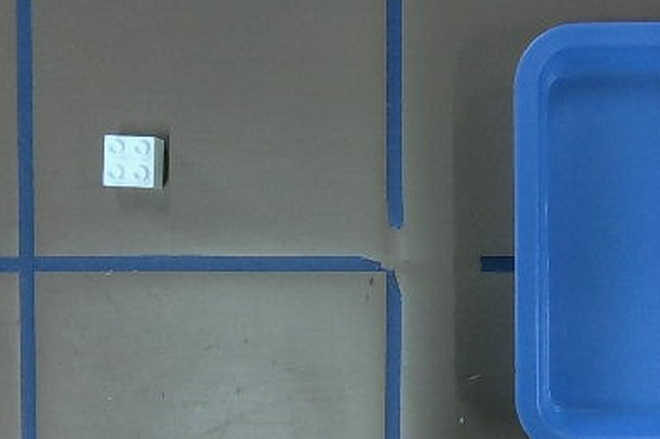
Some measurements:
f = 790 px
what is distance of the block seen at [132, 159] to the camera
19.9 in, roughly.
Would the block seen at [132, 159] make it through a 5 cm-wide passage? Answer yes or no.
yes
